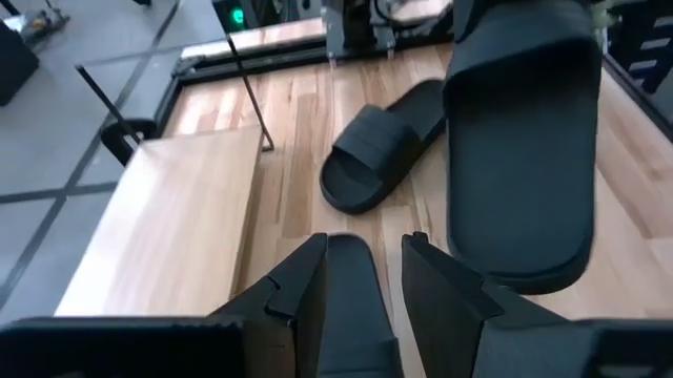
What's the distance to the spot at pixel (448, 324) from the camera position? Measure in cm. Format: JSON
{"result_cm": 7.2}
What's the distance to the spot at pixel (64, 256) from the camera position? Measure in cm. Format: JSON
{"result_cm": 164.0}
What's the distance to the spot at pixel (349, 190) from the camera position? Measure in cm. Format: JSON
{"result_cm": 43.4}
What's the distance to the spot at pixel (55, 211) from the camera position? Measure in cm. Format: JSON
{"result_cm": 184.6}
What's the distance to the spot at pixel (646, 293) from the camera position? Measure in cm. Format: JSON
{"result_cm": 32.5}
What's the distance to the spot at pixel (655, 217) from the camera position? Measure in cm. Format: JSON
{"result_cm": 36.5}
